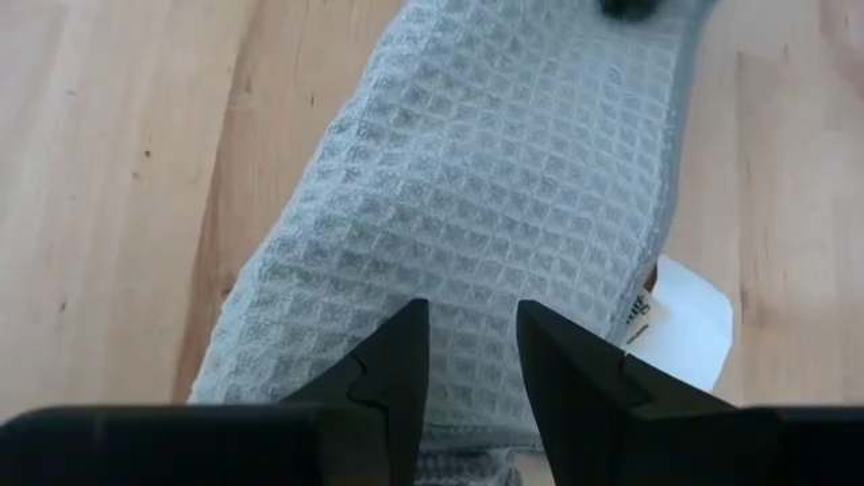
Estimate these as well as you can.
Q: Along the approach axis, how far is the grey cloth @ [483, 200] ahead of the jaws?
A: 21 millimeters
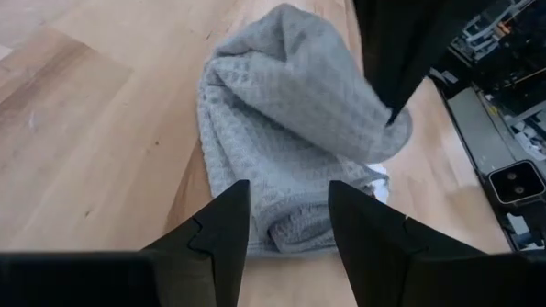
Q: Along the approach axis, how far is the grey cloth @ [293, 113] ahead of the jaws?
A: 38 millimeters
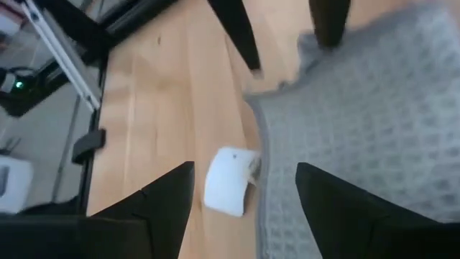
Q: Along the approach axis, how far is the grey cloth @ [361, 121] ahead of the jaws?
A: 28 millimeters
